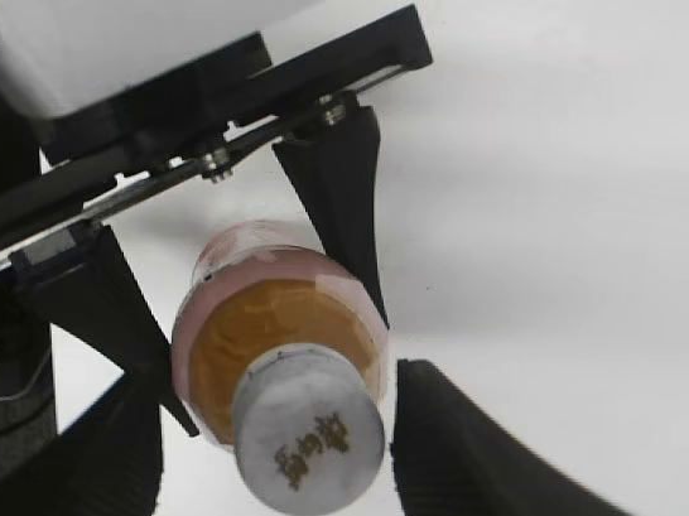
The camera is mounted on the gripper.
the white cap at (309,442) camera depth (m) = 0.112
L/R offset to the white cap at (309,442) (m; use signs: + is right) = +0.005
